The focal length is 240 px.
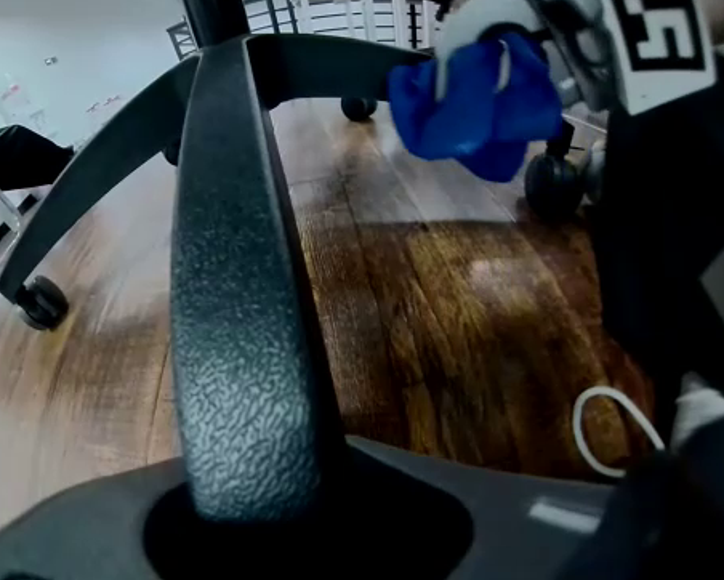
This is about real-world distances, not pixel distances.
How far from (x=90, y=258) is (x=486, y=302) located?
50.5 cm

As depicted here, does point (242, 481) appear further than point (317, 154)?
No

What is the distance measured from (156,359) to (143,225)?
249mm

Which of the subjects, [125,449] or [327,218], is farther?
[327,218]

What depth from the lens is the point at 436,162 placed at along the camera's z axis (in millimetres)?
321

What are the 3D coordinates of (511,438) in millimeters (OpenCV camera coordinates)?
(93, 83, 122)

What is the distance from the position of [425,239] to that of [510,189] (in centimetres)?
16.6

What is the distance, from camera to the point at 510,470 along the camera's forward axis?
0.111 metres

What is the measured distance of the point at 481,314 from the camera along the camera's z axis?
0.572ft

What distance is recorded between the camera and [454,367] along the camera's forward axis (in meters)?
0.150

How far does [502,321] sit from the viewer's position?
17.1 centimetres

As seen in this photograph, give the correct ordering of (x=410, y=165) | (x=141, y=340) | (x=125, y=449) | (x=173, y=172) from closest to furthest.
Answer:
(x=125, y=449) → (x=141, y=340) → (x=410, y=165) → (x=173, y=172)

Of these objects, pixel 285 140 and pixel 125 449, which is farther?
pixel 285 140

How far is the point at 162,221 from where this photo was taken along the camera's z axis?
10.26 inches

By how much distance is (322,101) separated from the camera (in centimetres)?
58.2

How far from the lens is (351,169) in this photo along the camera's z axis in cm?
30.7

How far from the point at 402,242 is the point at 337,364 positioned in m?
0.124

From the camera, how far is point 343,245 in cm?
21.6

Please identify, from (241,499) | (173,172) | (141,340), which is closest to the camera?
(241,499)

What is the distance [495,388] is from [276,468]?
13.8 cm

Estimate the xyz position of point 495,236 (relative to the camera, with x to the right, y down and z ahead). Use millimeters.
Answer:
(129, -53, 228)

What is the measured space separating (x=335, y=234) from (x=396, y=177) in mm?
128

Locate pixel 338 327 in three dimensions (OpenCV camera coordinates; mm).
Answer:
(-16, 26, 166)
